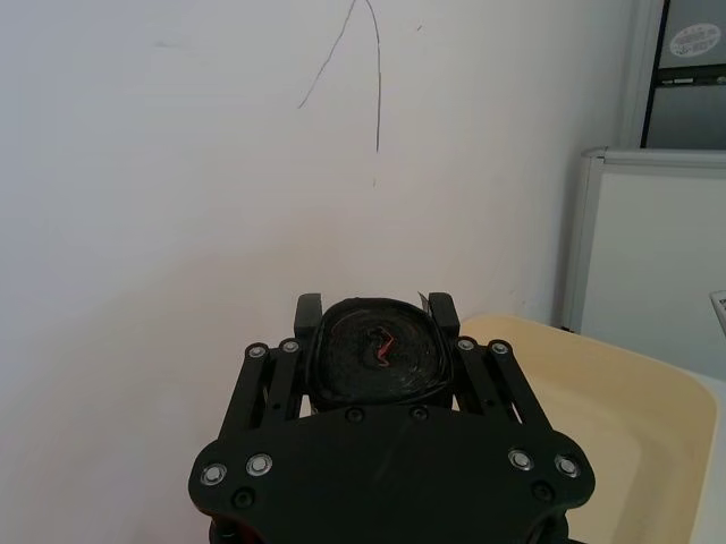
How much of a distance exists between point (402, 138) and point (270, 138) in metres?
0.141

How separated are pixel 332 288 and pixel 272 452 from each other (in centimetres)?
24.8

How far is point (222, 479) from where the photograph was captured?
0.395 ft

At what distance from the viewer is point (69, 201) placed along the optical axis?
208mm

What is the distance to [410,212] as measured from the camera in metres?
0.425

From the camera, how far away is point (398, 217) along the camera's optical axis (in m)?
0.413

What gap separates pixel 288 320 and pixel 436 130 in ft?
0.741

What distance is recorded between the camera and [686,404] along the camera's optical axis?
42.3cm

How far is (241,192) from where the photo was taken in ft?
0.917

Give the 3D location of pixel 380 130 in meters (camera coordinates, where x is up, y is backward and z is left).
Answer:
(0.116, -0.362, -0.015)

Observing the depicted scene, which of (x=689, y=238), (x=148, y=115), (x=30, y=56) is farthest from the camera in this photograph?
(x=689, y=238)

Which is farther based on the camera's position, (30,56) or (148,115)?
(148,115)

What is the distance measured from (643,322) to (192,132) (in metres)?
0.783

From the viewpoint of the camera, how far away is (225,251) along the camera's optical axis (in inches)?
11.28

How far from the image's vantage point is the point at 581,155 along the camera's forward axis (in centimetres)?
77.7

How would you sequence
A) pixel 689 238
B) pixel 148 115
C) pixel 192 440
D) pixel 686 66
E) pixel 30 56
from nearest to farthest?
pixel 30 56, pixel 148 115, pixel 192 440, pixel 689 238, pixel 686 66

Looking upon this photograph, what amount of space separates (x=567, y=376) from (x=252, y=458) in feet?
1.566

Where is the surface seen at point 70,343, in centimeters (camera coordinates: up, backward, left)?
(-3.6, -22.5, 14.8)

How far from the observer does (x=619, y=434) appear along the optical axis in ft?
1.487

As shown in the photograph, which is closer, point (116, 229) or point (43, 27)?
point (43, 27)

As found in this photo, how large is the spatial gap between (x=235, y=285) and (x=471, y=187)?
30.8 cm

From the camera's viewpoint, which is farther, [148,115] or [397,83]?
[397,83]

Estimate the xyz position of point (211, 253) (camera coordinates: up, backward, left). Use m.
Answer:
(0.013, -0.280, 0.094)
